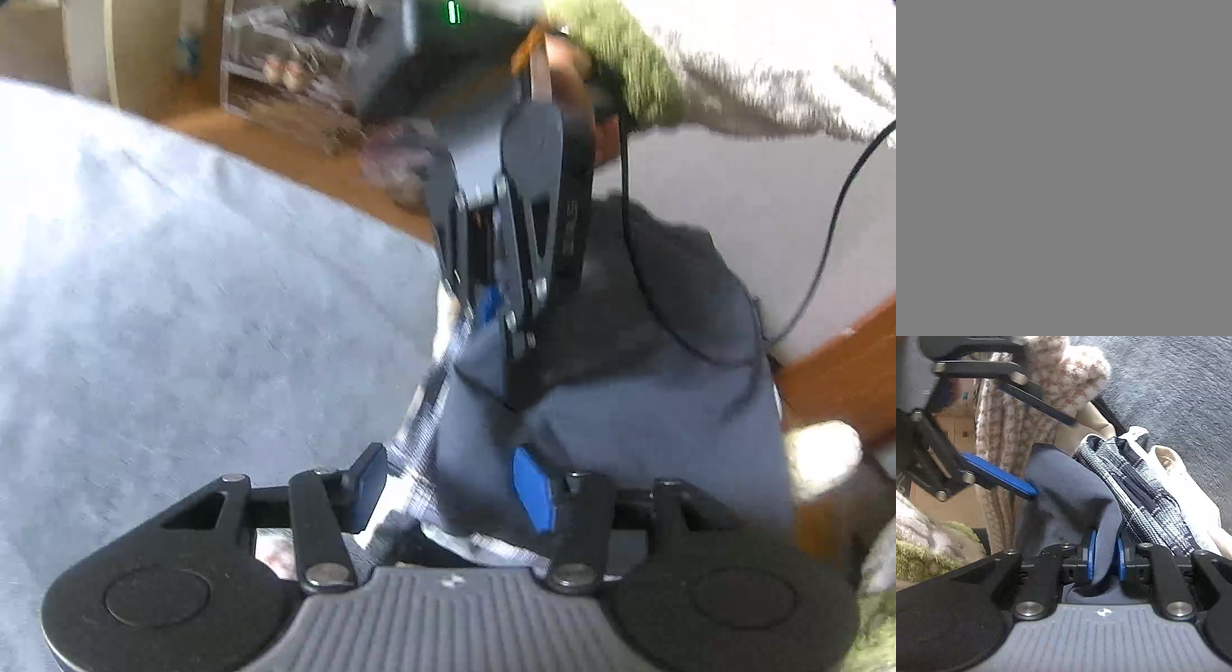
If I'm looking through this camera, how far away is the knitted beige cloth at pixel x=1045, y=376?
Around 20.3 cm
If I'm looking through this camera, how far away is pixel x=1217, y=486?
Around 17.7 cm
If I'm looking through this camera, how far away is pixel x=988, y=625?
Around 5.6 cm
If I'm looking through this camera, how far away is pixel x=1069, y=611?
Around 6.4 cm
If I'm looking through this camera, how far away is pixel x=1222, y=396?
Around 15.7 cm
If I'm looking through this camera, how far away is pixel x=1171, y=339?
Around 18.7 cm
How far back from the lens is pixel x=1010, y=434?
Around 23.4 cm
